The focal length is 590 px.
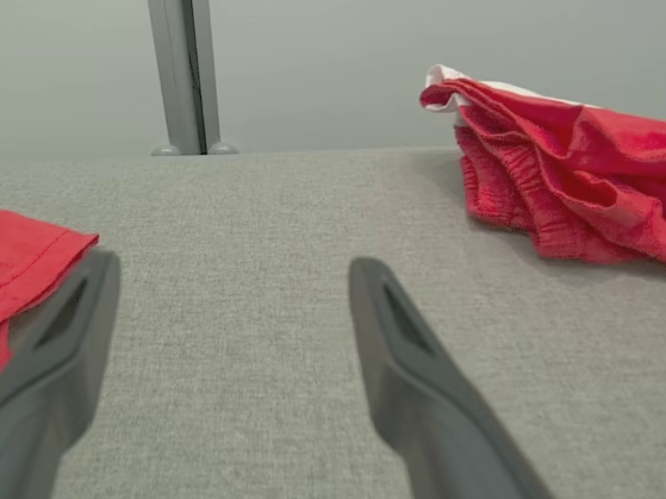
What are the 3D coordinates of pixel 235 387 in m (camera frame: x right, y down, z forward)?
(-0.036, 0.050, 0.209)

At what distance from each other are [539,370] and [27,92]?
0.62m

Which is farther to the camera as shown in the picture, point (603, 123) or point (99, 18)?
point (99, 18)

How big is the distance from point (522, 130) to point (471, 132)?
0.182 ft

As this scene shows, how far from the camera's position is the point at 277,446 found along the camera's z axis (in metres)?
0.19

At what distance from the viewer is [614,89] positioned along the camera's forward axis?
66.8 cm

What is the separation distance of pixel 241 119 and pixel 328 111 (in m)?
0.10

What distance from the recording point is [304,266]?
0.890 feet

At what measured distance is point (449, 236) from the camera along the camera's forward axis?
11.73 inches

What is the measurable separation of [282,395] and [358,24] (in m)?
0.50

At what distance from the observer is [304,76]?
636 millimetres

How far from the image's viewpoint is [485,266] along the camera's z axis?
277mm

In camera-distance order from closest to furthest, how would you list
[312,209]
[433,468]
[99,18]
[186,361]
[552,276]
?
1. [433,468]
2. [186,361]
3. [552,276]
4. [312,209]
5. [99,18]

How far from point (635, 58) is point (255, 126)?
40.6cm

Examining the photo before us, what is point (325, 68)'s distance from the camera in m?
0.63

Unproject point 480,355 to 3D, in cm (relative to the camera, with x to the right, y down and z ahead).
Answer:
(5.4, 4.0, 22.9)

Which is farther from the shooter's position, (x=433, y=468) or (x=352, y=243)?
(x=352, y=243)

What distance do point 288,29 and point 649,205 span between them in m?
0.44

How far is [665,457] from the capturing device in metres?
0.20

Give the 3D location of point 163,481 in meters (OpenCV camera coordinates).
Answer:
(-0.053, 0.073, 0.177)

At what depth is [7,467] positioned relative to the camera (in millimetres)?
61

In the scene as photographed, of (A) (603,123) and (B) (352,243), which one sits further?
(B) (352,243)

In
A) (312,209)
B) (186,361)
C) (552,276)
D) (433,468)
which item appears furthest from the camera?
(312,209)
